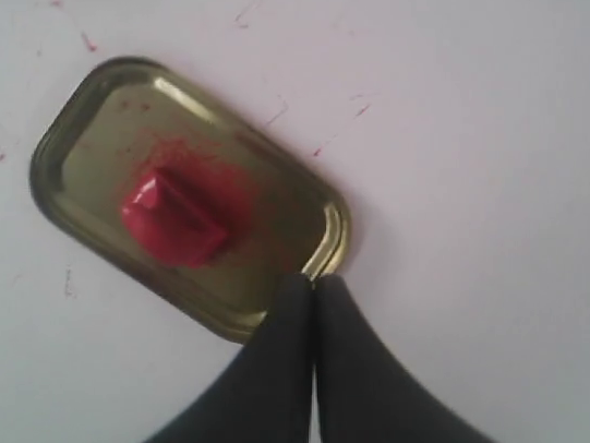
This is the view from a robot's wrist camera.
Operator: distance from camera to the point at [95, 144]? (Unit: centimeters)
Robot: 24.2 centimetres.
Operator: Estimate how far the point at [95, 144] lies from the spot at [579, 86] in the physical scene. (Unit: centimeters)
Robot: 22.0 centimetres.
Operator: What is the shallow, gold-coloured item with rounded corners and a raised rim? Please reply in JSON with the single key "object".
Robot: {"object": "tray"}
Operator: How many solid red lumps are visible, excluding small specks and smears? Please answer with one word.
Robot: One
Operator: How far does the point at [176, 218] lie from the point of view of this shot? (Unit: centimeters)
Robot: 23.2 centimetres.
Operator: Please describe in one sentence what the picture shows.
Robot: A solid red object rests on a gold-coloured tray with red residue around it, on a white surface marked with red specks, while the dark tip of a gripper is visible at the bottom.
